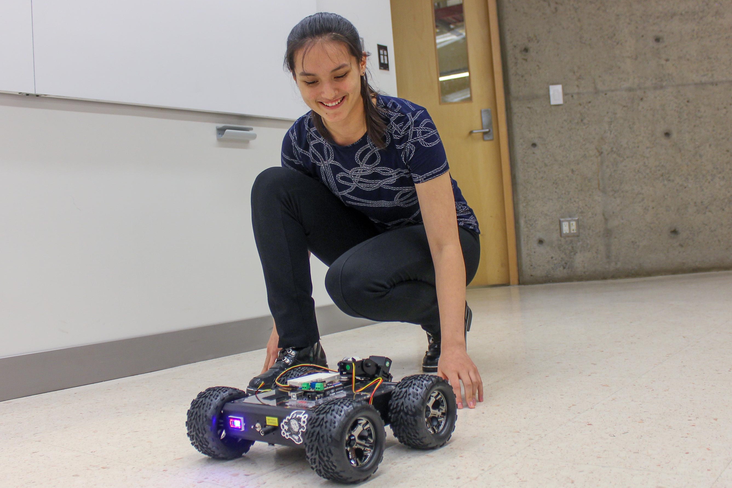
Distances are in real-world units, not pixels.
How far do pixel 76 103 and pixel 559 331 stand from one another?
5.66 feet

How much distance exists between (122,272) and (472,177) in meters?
2.58

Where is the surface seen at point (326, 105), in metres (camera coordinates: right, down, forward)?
(-0.08, -0.30, 1.25)

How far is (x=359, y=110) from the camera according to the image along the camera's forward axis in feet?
4.35

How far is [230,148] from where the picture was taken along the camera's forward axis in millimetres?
2217

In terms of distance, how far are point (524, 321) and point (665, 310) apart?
1.84ft

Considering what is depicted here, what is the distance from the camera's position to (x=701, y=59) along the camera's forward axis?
3.80 m

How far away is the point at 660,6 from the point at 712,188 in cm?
123

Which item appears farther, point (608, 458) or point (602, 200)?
point (602, 200)

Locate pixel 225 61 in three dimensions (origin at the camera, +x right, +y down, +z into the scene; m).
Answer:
(-0.52, -0.67, 2.16)

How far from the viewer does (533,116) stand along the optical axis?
3.87 metres

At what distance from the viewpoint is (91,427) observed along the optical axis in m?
1.26

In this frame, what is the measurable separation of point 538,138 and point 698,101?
1041mm

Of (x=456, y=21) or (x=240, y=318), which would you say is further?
(x=456, y=21)

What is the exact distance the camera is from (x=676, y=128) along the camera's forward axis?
12.5 feet

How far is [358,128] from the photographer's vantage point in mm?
1353

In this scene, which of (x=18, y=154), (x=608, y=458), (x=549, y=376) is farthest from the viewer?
(x=18, y=154)

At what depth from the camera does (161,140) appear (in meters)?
2.00

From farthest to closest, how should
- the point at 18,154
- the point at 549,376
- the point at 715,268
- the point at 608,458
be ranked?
the point at 715,268 → the point at 18,154 → the point at 549,376 → the point at 608,458

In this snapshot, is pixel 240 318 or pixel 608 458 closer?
pixel 608 458

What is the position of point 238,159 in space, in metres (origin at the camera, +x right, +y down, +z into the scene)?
(-0.49, -0.32, 2.25)

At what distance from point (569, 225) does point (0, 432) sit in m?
3.39

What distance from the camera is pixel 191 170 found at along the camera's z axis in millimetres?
2088
